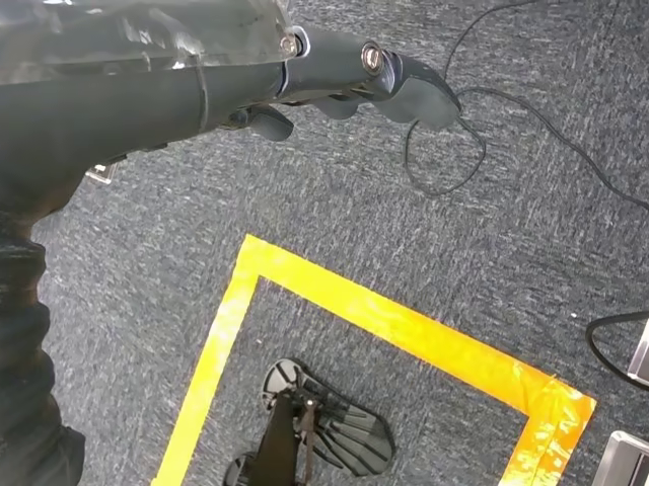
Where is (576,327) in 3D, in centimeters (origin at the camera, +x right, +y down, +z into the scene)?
(30.9, 10.4, 52.1)

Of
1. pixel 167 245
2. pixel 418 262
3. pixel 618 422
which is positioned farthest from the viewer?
pixel 167 245

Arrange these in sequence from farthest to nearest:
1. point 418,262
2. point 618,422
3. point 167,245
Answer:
point 167,245 > point 418,262 > point 618,422

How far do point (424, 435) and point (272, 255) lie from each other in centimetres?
36.2

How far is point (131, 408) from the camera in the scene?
871 millimetres

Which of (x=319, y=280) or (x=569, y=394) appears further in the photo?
(x=319, y=280)

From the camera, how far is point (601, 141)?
1.731ft

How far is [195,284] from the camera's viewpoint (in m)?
0.82

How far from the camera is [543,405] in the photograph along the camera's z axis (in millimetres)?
528

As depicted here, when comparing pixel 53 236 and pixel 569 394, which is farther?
pixel 53 236

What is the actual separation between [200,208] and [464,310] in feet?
1.68

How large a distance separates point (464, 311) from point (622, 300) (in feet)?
0.61

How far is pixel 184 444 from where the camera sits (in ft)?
2.62

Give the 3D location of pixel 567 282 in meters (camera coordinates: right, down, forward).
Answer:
(0.303, 0.050, 0.531)

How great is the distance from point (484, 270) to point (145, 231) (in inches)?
26.03

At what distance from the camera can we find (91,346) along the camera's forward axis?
0.94m

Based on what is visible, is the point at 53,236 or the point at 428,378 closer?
the point at 428,378

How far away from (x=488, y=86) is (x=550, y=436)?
46.6 centimetres

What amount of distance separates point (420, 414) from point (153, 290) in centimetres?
56.0

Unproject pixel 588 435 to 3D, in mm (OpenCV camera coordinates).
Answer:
(313, 229, 503)

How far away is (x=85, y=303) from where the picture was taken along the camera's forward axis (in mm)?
967

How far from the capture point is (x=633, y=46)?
20.57 inches

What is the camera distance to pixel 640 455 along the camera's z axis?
473 mm
